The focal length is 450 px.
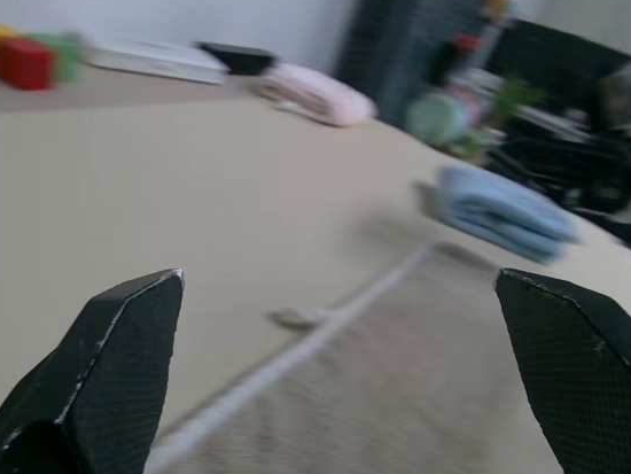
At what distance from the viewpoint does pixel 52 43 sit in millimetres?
461

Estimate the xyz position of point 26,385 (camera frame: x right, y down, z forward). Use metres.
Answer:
(-0.039, 0.020, 0.058)

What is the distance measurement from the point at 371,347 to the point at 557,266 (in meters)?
0.341

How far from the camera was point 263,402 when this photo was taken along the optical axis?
0.204m

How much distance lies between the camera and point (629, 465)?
6.3 centimetres

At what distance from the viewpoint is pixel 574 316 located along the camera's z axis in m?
0.076

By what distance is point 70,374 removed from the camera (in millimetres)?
58

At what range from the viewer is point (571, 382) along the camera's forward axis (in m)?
0.076

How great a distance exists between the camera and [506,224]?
1.645 ft

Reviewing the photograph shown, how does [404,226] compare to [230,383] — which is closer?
[230,383]

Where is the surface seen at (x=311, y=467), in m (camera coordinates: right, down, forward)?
(-0.002, 0.096, 0.184)

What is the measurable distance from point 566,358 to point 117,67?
0.630 meters

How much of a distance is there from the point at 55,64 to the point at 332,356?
423mm

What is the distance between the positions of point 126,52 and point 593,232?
27.86 inches

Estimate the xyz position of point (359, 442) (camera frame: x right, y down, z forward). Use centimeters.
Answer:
(2.0, 9.4, 20.4)

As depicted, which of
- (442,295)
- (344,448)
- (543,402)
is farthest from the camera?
(442,295)

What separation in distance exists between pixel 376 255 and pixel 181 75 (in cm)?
43.5

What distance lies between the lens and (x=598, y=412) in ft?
0.227

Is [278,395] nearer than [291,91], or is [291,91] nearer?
[278,395]

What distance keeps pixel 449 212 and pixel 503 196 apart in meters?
0.063

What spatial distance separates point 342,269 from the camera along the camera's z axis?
13.31 inches

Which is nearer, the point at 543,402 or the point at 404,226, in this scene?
the point at 543,402

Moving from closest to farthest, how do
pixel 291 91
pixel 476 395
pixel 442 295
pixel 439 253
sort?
pixel 476 395
pixel 442 295
pixel 439 253
pixel 291 91
